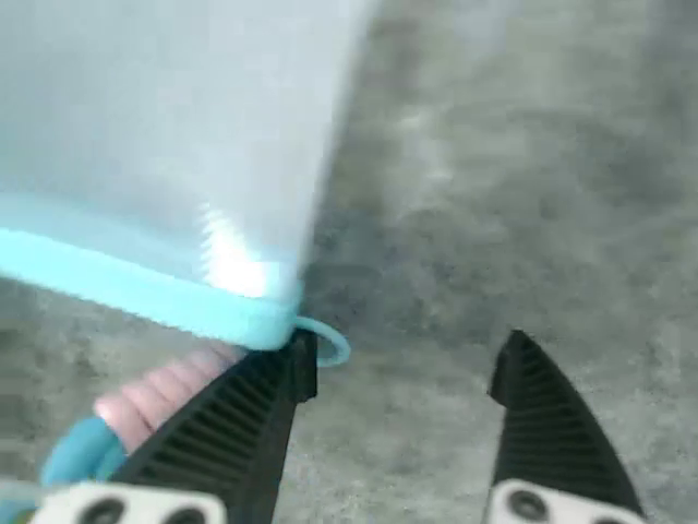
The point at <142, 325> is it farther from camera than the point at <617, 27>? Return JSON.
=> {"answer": true}
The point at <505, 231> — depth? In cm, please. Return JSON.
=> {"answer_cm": 12.3}
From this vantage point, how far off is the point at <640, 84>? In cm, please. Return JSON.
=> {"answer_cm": 11.4}
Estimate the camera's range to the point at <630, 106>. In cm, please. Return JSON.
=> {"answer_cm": 11.5}
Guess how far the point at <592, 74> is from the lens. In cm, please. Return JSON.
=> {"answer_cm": 11.4}
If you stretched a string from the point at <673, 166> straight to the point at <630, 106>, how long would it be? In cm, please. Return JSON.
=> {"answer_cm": 1.8}
